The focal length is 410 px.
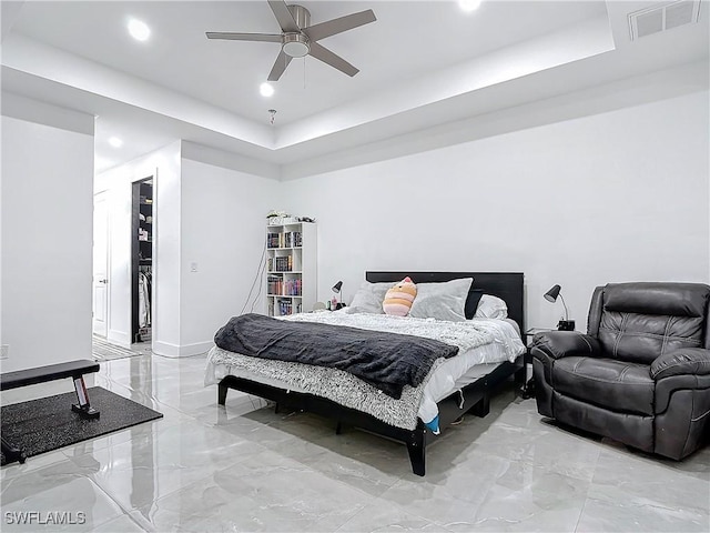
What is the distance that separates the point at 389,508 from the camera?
1.97 metres

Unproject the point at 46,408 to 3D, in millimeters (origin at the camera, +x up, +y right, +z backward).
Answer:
(-1155, -2522, -3336)

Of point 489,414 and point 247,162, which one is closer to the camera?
point 489,414

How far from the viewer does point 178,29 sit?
3.36 meters

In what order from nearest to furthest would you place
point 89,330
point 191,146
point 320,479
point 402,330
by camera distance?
point 320,479 → point 402,330 → point 89,330 → point 191,146

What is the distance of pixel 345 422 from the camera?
8.54ft

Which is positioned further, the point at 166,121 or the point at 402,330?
the point at 166,121

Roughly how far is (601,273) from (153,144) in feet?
18.2

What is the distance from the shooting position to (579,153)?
3.81 m

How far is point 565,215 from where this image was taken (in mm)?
3873

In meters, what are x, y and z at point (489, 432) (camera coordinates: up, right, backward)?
(-1.18, 0.96, -2.91)

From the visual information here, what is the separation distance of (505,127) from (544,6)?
1.30 meters

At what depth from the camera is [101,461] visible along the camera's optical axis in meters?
2.45

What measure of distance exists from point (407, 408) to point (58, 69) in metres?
4.16

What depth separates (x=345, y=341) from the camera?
2660 mm

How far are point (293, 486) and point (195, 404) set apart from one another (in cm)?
167

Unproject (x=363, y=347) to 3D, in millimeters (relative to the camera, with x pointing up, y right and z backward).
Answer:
(-493, 51, -2506)

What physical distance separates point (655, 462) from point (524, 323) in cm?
174

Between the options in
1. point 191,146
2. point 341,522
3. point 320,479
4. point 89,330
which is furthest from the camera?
point 191,146

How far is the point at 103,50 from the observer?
3.68 m

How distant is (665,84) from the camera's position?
3.42 m

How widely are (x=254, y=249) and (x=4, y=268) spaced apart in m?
2.92

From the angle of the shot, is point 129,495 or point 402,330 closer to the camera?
point 129,495
